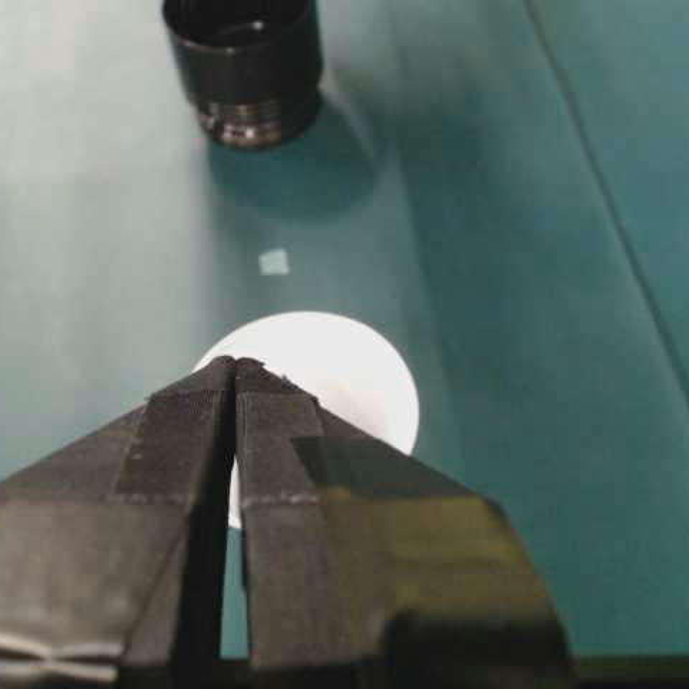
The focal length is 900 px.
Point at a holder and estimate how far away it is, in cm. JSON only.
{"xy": [241, 65], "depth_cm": 38.6}
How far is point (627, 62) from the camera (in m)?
0.434
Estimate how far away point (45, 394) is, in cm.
38.3
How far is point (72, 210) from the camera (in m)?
0.438
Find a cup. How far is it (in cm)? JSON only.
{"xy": [373, 389], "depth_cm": 34.6}
